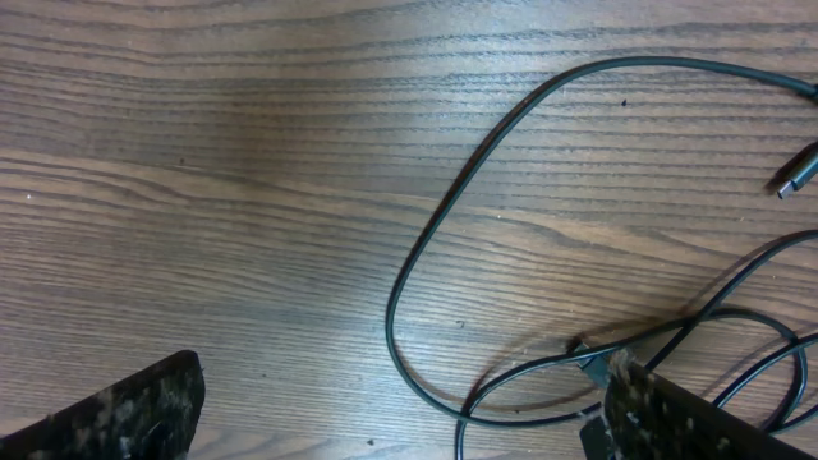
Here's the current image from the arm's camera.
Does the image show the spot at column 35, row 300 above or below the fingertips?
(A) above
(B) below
(A)
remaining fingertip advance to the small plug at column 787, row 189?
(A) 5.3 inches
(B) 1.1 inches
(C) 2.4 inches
(A)
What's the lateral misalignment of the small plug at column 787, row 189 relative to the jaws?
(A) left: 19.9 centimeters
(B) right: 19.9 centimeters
(B)
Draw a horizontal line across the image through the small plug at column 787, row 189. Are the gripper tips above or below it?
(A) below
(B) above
(A)
